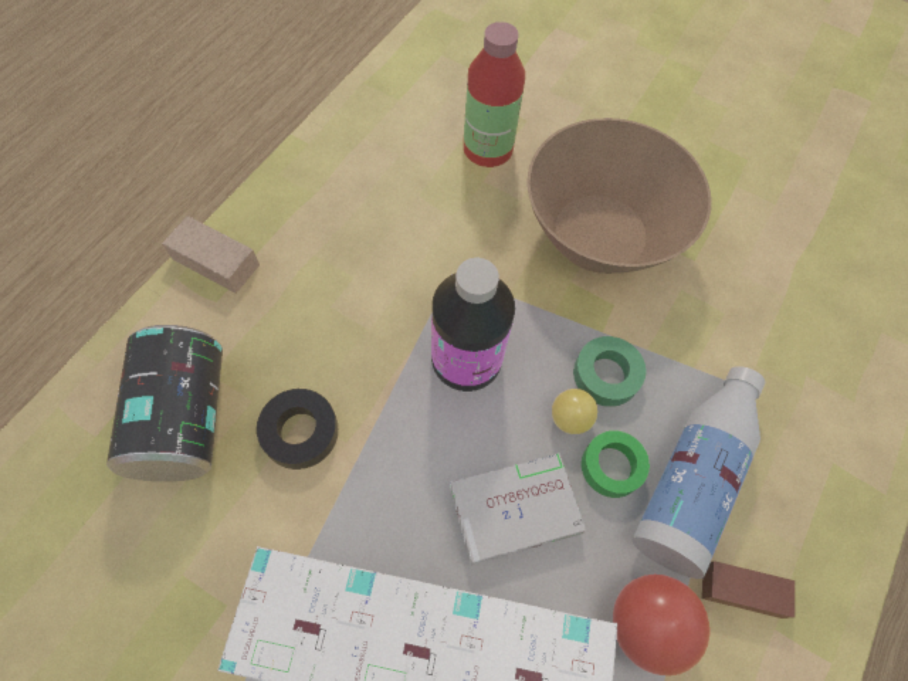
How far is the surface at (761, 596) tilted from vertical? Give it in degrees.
90
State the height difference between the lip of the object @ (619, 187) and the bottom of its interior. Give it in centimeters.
6.9
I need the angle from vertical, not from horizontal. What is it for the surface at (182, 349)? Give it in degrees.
60
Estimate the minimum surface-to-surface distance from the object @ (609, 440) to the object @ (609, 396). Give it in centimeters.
2.8
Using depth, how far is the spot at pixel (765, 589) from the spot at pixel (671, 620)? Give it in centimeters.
10.5
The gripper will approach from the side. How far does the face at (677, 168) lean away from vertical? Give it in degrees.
24
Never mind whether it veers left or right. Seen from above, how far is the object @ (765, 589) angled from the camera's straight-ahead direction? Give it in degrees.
81
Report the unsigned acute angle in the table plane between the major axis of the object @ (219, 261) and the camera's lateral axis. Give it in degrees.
29
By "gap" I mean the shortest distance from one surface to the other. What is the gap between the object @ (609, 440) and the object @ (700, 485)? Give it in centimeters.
1.0
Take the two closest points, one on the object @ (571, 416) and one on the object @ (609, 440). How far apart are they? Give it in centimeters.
0.8
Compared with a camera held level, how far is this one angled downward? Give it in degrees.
65
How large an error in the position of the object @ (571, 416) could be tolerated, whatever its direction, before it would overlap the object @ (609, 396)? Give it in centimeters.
0.6
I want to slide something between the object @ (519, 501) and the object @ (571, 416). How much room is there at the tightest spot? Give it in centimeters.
2.0
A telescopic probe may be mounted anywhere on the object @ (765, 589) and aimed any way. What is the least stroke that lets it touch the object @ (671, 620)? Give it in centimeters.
1.9
